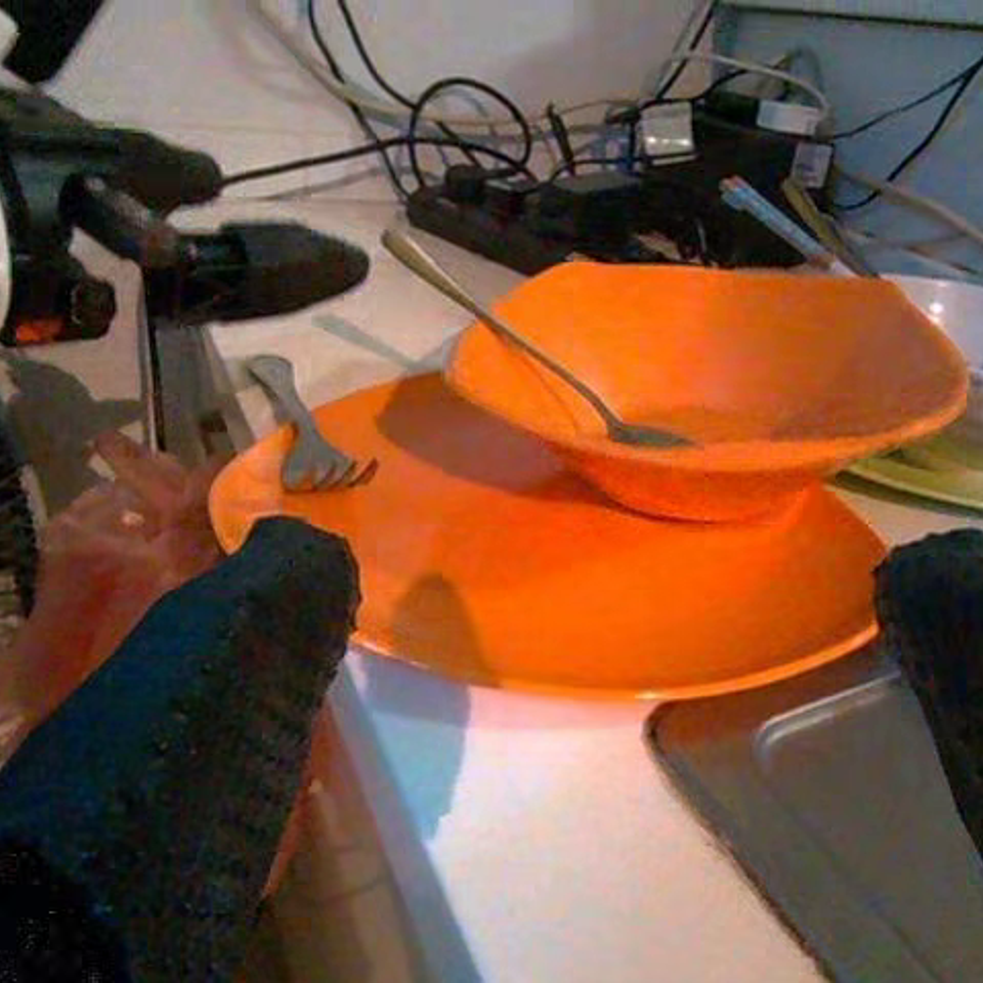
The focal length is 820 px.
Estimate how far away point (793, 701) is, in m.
0.237
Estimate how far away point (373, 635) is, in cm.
22.2
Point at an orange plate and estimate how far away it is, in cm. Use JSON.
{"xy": [506, 578], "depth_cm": 26.1}
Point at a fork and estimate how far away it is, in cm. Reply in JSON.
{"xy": [316, 465], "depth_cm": 28.8}
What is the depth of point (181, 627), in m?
0.072
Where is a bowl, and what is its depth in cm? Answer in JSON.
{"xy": [793, 377], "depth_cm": 34.7}
